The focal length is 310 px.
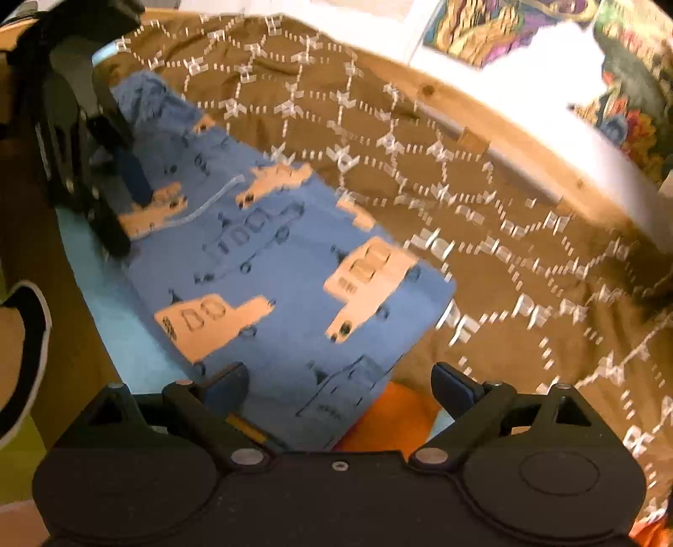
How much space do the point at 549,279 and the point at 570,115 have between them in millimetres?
329

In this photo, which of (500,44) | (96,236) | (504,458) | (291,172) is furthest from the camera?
(500,44)

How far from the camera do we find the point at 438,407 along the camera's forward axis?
0.18m

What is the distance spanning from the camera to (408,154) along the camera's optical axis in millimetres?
389

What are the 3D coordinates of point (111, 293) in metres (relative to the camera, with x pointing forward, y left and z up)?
(0.166, 0.150, -0.001)

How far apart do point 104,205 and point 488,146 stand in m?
0.49

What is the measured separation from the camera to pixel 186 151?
0.26 meters

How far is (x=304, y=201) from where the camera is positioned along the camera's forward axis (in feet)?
0.83

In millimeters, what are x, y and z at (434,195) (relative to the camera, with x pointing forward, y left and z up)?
(372, -117, 120)

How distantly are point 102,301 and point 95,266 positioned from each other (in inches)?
1.45

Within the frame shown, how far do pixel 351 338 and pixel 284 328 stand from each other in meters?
0.04

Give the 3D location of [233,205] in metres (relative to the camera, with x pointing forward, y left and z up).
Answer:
(0.242, 0.088, 0.070)

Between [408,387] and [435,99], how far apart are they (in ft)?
1.48

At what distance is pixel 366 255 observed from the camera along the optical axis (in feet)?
0.72

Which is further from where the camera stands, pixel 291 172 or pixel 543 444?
pixel 291 172

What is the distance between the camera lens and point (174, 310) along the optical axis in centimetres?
17.2

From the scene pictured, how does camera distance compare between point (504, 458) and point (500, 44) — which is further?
point (500, 44)

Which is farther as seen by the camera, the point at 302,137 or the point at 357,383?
the point at 302,137

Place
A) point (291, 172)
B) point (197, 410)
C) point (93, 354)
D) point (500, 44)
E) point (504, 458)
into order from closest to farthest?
point (504, 458) < point (197, 410) < point (93, 354) < point (291, 172) < point (500, 44)

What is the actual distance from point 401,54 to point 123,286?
59.7 centimetres

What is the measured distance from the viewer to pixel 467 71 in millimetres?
421

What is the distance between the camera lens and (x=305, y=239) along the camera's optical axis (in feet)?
0.75

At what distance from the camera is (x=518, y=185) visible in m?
0.40
